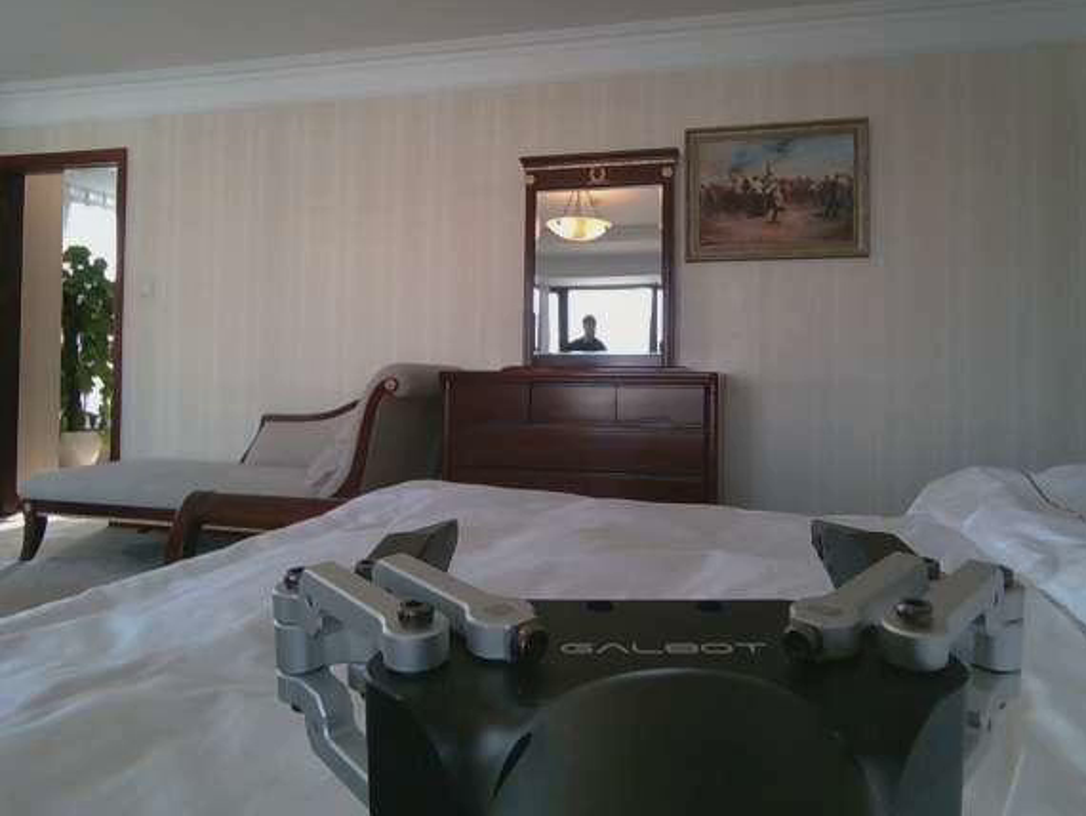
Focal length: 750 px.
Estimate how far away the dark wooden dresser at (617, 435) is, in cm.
308.0
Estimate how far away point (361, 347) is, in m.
3.72
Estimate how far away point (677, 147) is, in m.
3.40
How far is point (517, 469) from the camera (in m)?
3.04
